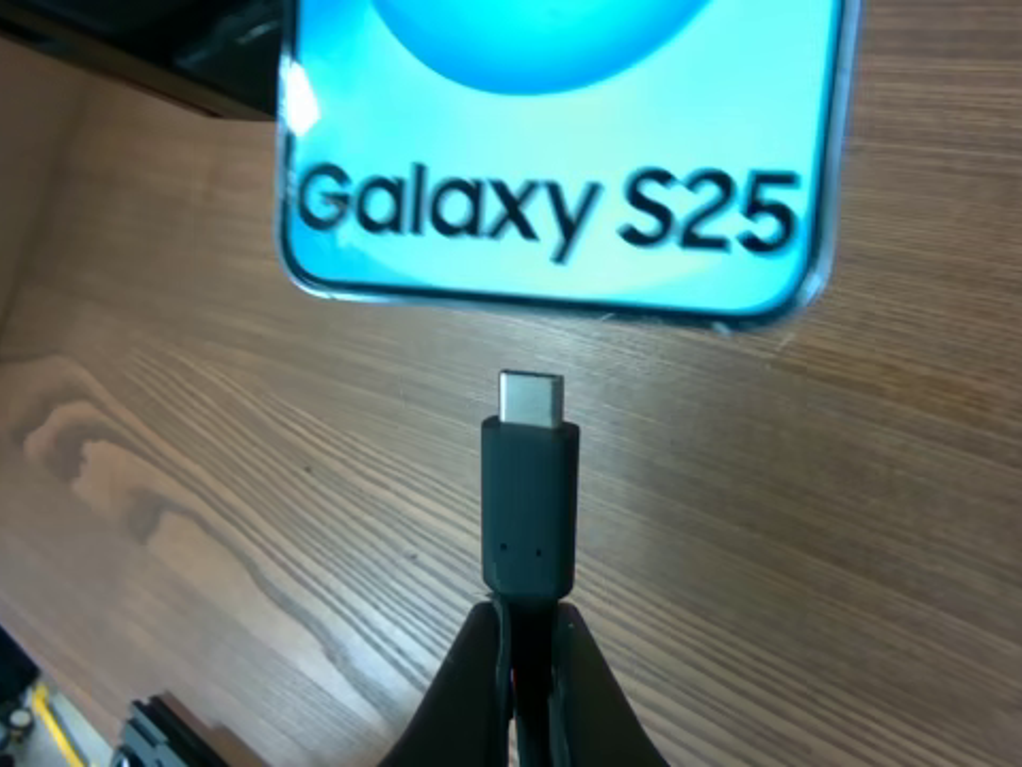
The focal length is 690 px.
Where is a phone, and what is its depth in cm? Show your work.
Position in the image: (565, 156)
Opposite edges: (279, 164), (839, 164)
Span in pixels = 839 - 279 = 560 px
Actual span ~ 7.0 cm
Depth = focal length * actual span / span in pixels = 690 * 7.0 / 560 = 8.6 cm
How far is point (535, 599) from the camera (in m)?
0.091
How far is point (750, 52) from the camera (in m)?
0.074
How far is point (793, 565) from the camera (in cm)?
30.4
